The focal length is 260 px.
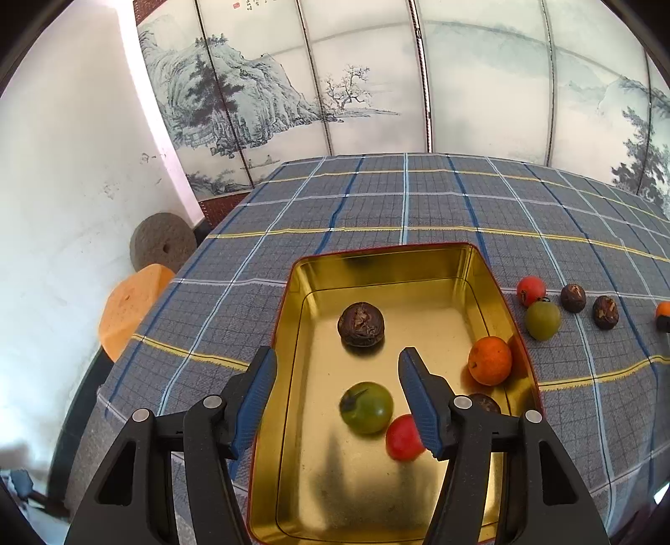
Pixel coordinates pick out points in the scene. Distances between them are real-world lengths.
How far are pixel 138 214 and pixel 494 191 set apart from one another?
1.685 m

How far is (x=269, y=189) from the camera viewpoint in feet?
1.717

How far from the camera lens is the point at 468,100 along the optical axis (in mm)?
629

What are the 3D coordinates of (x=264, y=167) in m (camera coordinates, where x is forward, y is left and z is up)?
(1.244, 0.384, 0.625)

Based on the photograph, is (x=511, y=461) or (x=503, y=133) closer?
(x=511, y=461)

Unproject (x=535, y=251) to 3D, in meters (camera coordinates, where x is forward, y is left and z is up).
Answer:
(0.259, -0.259, 0.041)

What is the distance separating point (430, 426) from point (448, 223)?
310 mm

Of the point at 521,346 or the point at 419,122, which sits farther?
the point at 419,122

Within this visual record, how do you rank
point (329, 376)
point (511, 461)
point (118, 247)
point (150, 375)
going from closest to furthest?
point (511, 461), point (329, 376), point (150, 375), point (118, 247)

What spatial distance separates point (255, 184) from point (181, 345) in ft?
4.237

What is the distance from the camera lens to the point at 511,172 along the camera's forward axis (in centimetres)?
42.9

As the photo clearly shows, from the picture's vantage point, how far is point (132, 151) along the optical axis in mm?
1017

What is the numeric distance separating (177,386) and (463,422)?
0.260m

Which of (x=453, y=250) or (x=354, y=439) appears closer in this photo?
(x=354, y=439)

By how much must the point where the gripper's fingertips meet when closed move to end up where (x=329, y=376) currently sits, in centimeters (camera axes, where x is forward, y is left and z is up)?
(7.5, 0.5, -4.2)

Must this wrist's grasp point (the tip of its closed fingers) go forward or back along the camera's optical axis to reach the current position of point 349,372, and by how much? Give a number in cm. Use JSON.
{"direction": "forward", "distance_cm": 7.5}

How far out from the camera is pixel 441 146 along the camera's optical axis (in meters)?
0.790

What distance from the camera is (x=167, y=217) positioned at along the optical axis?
4.230 feet

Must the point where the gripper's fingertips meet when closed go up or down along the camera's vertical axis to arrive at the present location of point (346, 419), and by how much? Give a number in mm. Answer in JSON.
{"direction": "down", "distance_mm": 56}

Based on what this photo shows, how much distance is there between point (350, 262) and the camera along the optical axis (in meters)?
0.244

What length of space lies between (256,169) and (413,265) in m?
1.297

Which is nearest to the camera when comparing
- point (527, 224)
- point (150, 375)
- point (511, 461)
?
point (511, 461)

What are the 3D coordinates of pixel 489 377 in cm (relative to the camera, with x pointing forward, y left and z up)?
(15.4, -11.1, -6.8)

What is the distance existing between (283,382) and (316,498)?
0.095m

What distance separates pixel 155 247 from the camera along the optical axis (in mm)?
1221

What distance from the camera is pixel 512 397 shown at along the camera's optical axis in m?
0.143

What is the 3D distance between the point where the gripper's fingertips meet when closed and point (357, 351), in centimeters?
9.3
